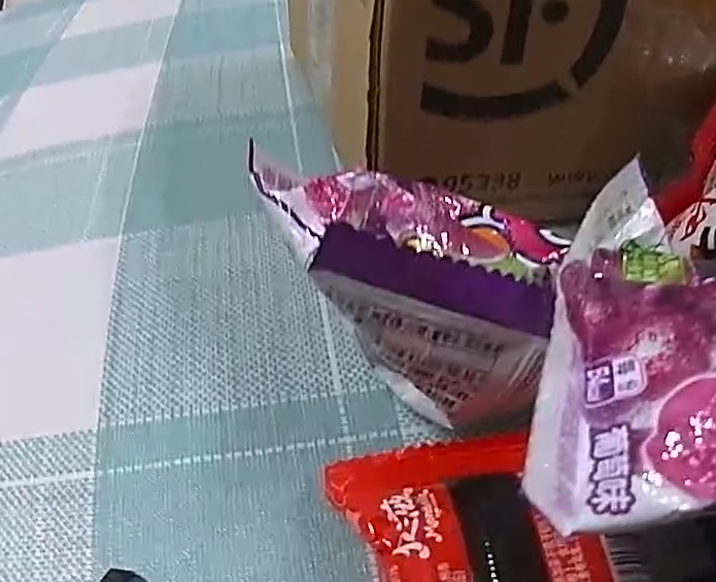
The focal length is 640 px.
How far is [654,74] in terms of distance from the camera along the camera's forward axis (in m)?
0.176

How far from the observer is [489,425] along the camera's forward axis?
0.140 meters

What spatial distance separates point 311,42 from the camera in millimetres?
253

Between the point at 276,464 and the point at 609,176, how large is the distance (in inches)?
5.72

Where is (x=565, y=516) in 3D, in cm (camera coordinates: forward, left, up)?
(8.0, -2.9, -3.1)

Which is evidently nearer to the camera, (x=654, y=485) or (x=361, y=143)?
(x=654, y=485)

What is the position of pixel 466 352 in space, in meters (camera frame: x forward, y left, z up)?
(0.124, -0.021, -0.012)

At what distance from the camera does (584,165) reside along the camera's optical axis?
0.200 metres

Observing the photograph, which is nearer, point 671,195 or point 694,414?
point 694,414

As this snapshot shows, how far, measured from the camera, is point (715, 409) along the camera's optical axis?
8.2 centimetres

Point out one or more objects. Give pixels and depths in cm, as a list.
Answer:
- open SF cardboard box (527, 31): 16.0 cm
- checked tablecloth (12, 268): 21.1 cm

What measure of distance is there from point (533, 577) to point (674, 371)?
0.043 metres

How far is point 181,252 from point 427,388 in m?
0.116

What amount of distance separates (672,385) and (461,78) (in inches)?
4.40

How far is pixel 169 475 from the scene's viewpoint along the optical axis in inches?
5.97

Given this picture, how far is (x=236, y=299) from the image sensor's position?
0.196 meters

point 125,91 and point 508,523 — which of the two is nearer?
point 508,523

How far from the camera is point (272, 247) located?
0.213 m
